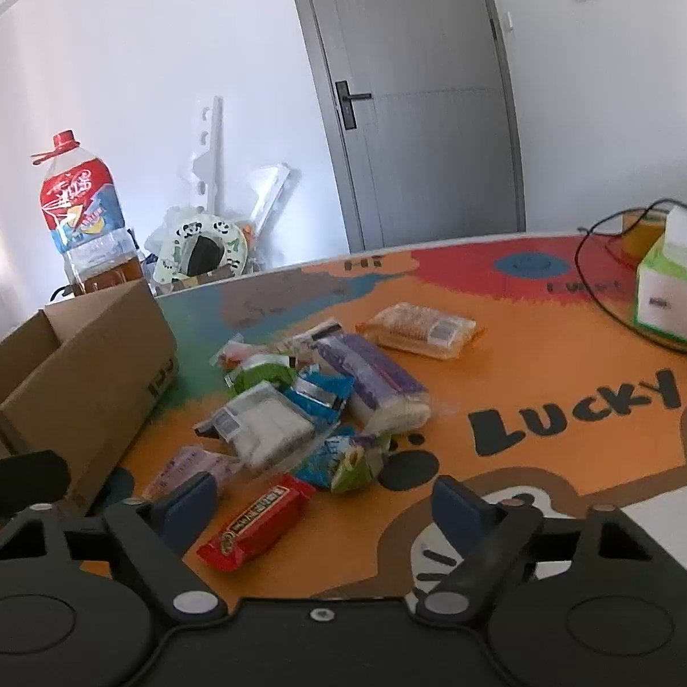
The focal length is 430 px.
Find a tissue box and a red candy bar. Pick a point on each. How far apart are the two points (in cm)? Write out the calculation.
Tissue box: at (683, 298), depth ≈ 25.7 cm
Red candy bar: at (256, 530), depth ≈ 21.0 cm
Gap across the image ≈ 36.5 cm
Depth gap = 25.7 - 21.0 = 4.7 cm
Straight-line distance = √(gap across the image² + depth gap²) = √(36.5² + 4.7²) = 36.8 cm
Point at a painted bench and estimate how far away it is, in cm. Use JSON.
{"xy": [568, 458], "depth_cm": 22.2}
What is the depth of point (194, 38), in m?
1.447
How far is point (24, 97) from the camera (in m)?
1.545
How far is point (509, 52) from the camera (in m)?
1.344
